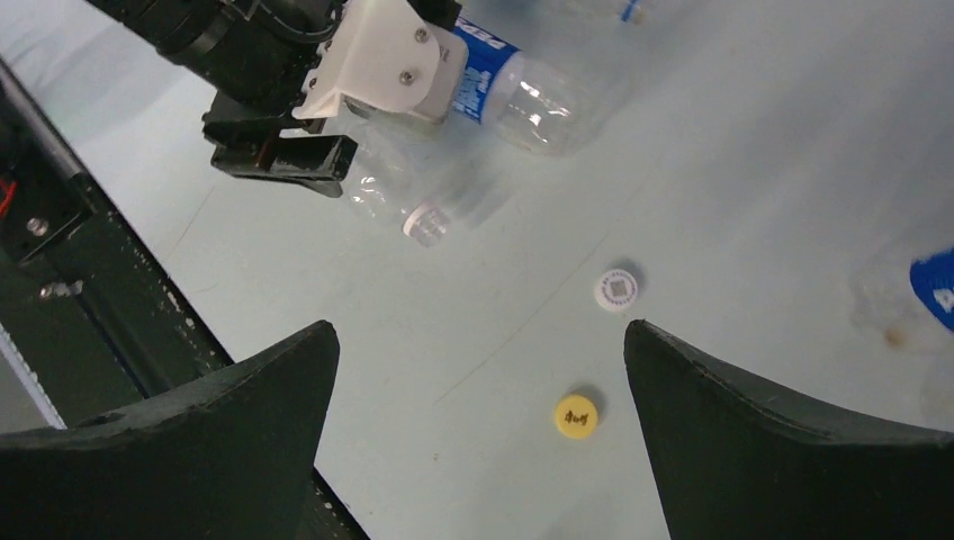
- Could you work out how far sideways the hand needs to shift to line up with the white cap @ column 618, row 287?
(A) 0.101 m to the left (B) 0.101 m to the right
- (B) 0.101 m to the right
- Robot, is the bottle @ column 912, row 280 under 0.48 m from your finger tips?
(A) No (B) Yes
- (B) Yes
- What is the Euclidean distance from the gripper fingertips to the yellow cap @ column 574, row 415?
(A) 0.105 m (B) 0.893 m (C) 0.438 m (D) 0.214 m
- (D) 0.214 m
- Along the approach vector, what's the offset from the TCP to the white cap @ column 618, row 287?
(A) 0.134 m (B) 0.082 m
- (A) 0.134 m
